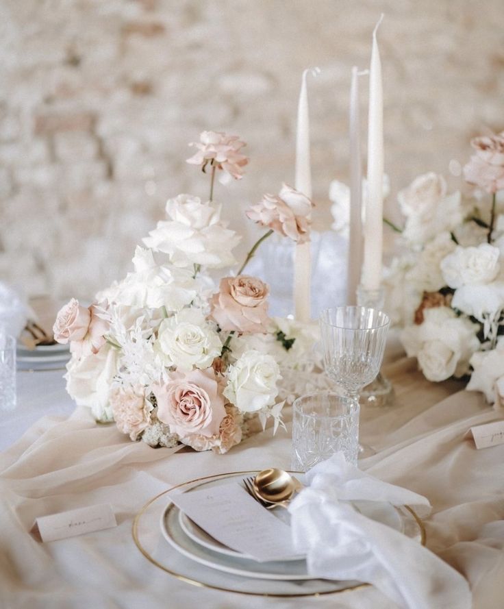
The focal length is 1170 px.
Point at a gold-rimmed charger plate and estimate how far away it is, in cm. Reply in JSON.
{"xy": [214, 577], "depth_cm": 112.9}
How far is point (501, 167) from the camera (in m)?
1.703
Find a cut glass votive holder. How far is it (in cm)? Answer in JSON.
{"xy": [324, 429], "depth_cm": 136.2}
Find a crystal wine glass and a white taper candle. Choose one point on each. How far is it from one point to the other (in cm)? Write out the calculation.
Crystal wine glass: at (353, 349), depth ≈ 148.2 cm
White taper candle: at (374, 175), depth ≈ 167.6 cm
Offset across the image ≈ 24.6 cm
Depth offset = 167.6 − 148.2 = 19.4 cm
Total distance = √(offset across the image² + depth offset²) = √(24.6² + 19.4²) = 31.3 cm
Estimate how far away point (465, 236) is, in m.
1.817
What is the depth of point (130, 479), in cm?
137.5
